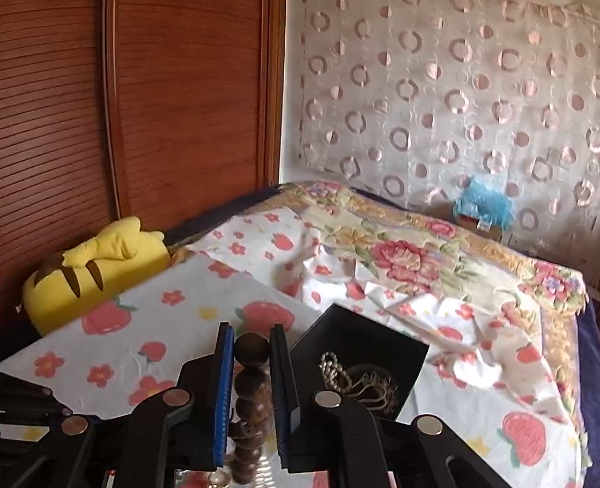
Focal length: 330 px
| the surface at 474,216 or the surface at 103,474 in front | The surface at 103,474. |
| distance camera to the surface at 198,225 | 1.102 m. |
| estimated depth of the surface at 310,157 | 2.369 m. |
| the surface at 171,67 range from camera | 0.878 m. |
| the surface at 6,173 / the surface at 198,225 distance | 0.663 m. |
| the surface at 95,320 distance from lens | 0.390 m. |
